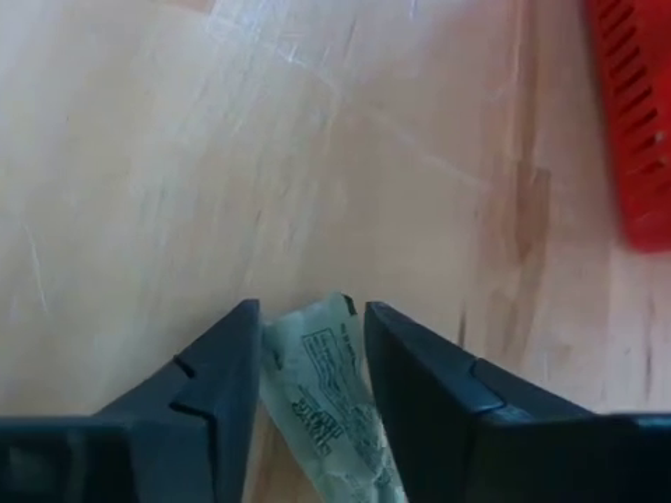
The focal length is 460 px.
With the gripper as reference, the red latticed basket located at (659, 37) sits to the right.
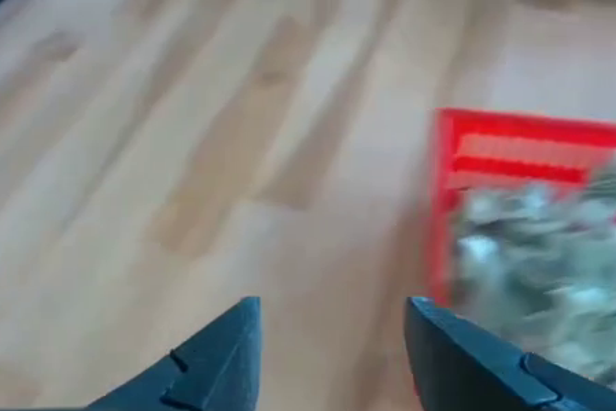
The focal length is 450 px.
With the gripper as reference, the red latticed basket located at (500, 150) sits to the right.
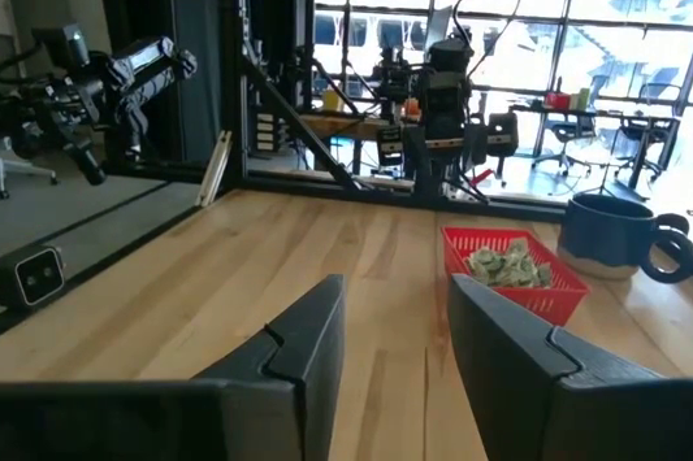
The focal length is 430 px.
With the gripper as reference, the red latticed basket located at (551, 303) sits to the right.
